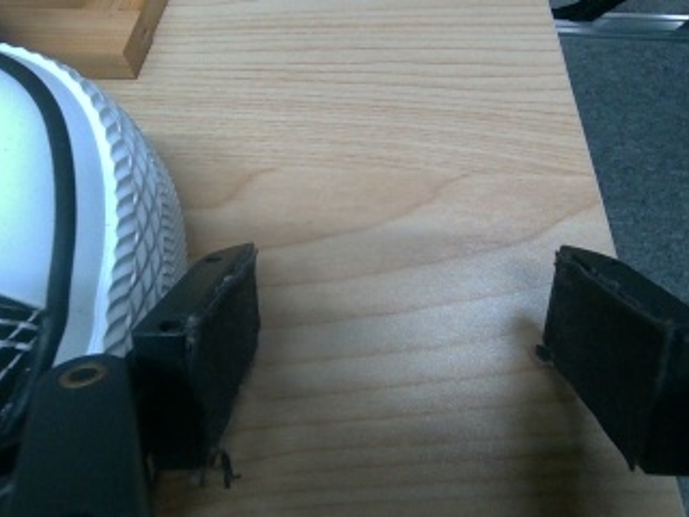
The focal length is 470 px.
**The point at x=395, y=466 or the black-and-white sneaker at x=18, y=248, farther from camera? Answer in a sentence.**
The point at x=395, y=466 is deeper.

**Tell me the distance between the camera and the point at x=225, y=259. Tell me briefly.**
3.4 inches from the camera.

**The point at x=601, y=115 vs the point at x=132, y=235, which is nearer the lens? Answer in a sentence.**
That would be the point at x=132, y=235.

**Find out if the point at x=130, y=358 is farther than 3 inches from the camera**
No

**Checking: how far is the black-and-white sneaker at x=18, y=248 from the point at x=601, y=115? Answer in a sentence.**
They're about 44.2 inches apart.

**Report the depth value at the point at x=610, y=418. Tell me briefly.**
Estimated at 2.9 inches.

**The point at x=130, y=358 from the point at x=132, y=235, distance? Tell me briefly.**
Best guess: 1.1 inches.

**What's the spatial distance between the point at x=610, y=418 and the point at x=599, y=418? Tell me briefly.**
0.1 inches

